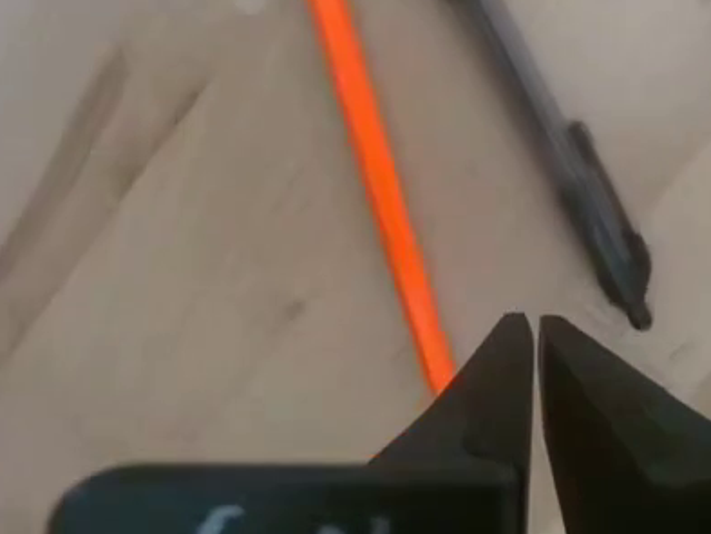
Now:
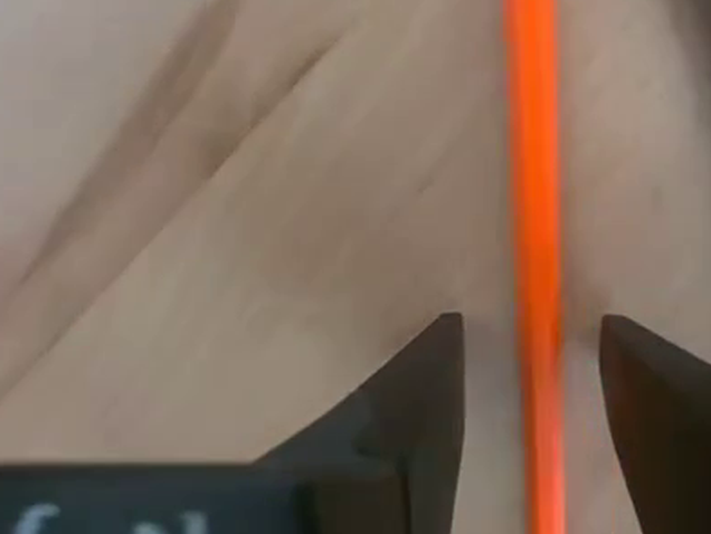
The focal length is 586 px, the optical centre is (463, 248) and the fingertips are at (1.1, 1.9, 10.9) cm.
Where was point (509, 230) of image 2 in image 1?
[366, 209]
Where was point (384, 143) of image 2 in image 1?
[257, 156]
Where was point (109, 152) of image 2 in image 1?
[40, 186]
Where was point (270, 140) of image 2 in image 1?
[169, 163]
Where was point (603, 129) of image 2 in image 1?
[420, 129]
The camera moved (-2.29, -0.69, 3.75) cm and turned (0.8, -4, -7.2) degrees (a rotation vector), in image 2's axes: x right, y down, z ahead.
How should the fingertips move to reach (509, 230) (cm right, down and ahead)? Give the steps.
Same point in image 1: (366, 209)
Lens distortion: small
Corrected for the turn = (366, 209) rotated by (-0.8, 4, 7.2) degrees = (413, 208)
Disparity in x = 413 - 509 = -96 px
Pixels from centre = 413 - 463 = -50 px
Depth = (focal length × move right - pixels from centre × move ahead) / disparity = (586 × (-2.29) - (-50) × 3.75) / (-96) = (-1341.94 - (-187.5)) / (-96) = -1154.44 / (-96) = 12.0 cm
Right of the camera = (x - centre x) × depth / focal length = (509 - 463) × 12.0 / 586 = 0.9 cm
Down from the camera = (y - centre y) × depth / focal length = (230 - 248) × 12.0 / 586 = -0.4 cm
From the fingertips = (right, down, depth) - fingertips = (0.9, -0.4, 12.0) - (1.1, 1.9, 10.9) = (-0.2, -2.3, 1.1) cm
Between the fingers? no
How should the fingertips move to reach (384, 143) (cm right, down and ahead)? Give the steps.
Same point in image 1: (257, 156)
Lens distortion: small
Corrected for the turn = (257, 156) rotated by (-0.8, 4, 7.2) degrees = (314, 144)
Disparity in x = 314 - 384 = -70 px
Pixels from centre = 314 - 463 = -149 px
Depth = (focal length × move right - pixels from centre × move ahead) / disparity = (586 × (-2.29) - (-149) × 3.75) / (-70) = (-1341.94 - (-558.75)) / (-70) = -783.19 / (-70) = 11.2 cm
Right of the camera = (x - centre x) × depth / focal length = (384 - 463) × 11.2 / 586 = -1.5 cm
Down from the camera = (y - centre y) × depth / focal length = (143 - 248) × 11.2 / 586 = -2.0 cm
From the fingertips = (right, down, depth) - fingertips = (-1.5, -2.0, 11.2) - (1.1, 1.9, 10.9) = (-2.6, -3.9, 0.3) cm
Between the fingers? no
